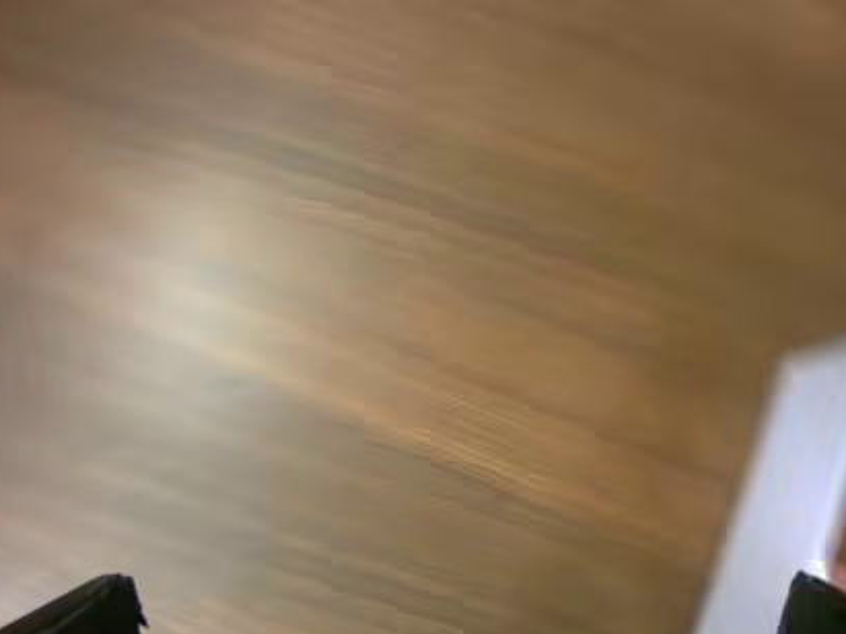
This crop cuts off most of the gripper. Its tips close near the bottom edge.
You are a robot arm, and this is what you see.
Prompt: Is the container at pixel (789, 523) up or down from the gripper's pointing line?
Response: Move the gripper down.

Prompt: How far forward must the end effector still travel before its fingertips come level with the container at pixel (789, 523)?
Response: Something like 190 mm.

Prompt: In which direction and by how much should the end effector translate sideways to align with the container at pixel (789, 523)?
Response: Approximately 160 mm to the right.

